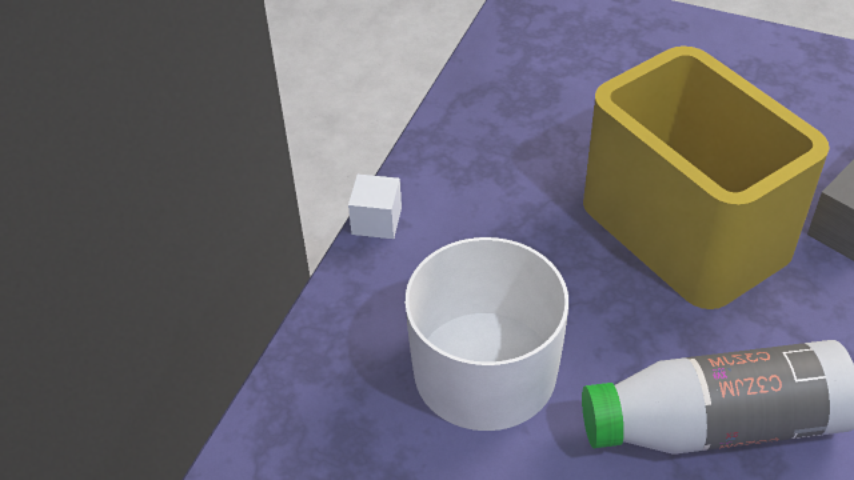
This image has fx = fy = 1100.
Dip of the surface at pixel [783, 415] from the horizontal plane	60 deg
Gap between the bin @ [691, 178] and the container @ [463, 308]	3 inches
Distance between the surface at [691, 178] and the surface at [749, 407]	5 inches
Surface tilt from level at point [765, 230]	90 deg
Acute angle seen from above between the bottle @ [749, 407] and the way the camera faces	84 deg
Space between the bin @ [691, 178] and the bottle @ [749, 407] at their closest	2 inches
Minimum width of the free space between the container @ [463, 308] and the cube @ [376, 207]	3 inches
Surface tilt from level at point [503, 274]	88 deg
